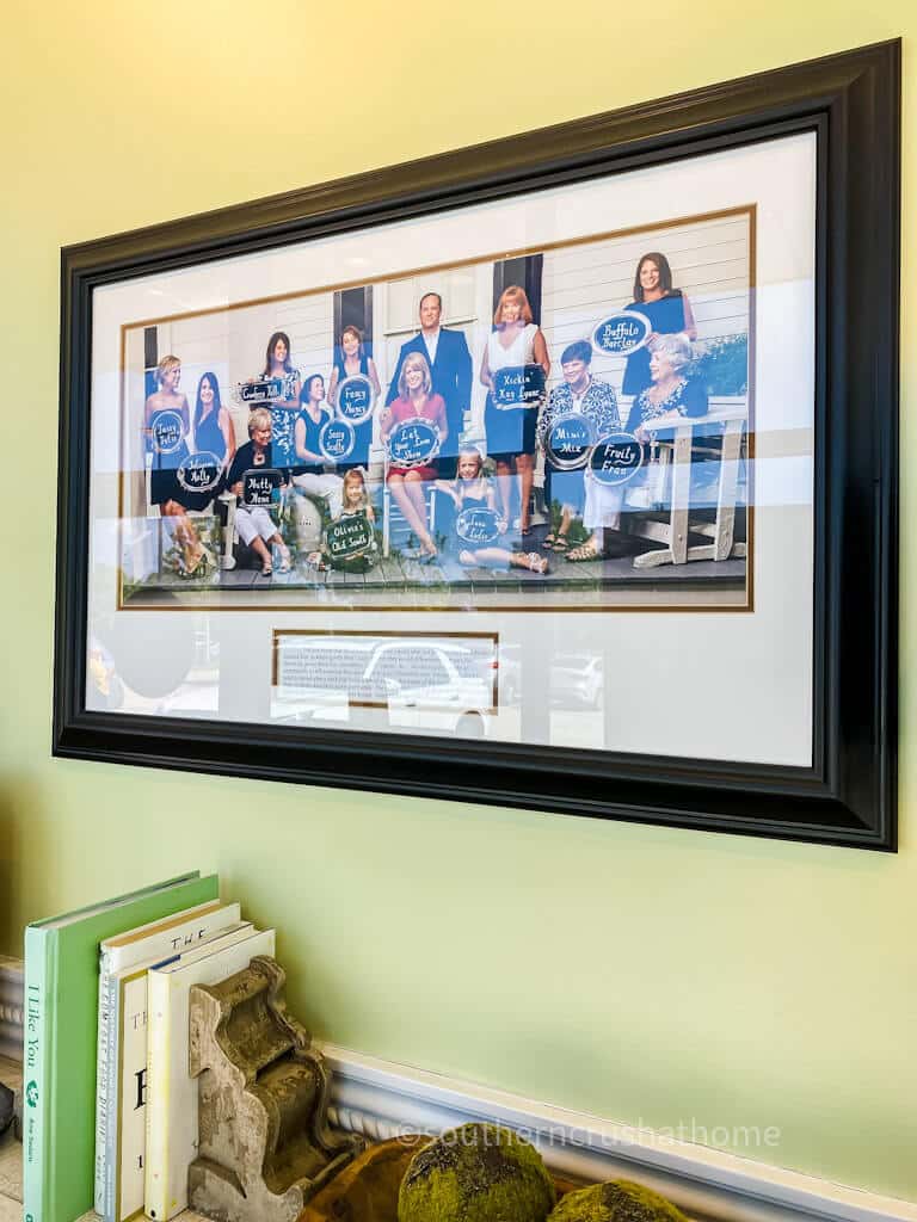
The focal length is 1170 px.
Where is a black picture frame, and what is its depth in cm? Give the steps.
Pixel: (842, 469)
Endpoints: (59, 708), (897, 335)
Apparent size = sqrt((897 - 59)^2 + (708 - 335)^2) = 917 px
Actual size ≈ 68.8 cm
Depth = focal length * actual size / apparent size = 1170 * 68.8 / 917 = 87.8 cm
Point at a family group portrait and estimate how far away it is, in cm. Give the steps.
Pixel: (459, 433)
Endpoints: (121, 476), (748, 394)
Apparent size = sqrt((748 - 121)^2 + (476 - 394)^2) = 632 px
Actual size ≈ 52.4 cm
Depth = focal length * actual size / apparent size = 1170 * 52.4 / 632 = 97.0 cm
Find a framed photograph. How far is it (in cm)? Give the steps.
Pixel: (512, 470)
Endpoints: (60, 568), (892, 386)
Apparent size = sqrt((892 - 60)^2 + (568 - 386)^2) = 852 px
Actual size ≈ 68.9 cm
Depth = focal length * actual size / apparent size = 1170 * 68.9 / 852 = 94.6 cm
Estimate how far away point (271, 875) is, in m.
1.071
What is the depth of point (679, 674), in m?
0.889
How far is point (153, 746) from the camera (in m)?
1.118
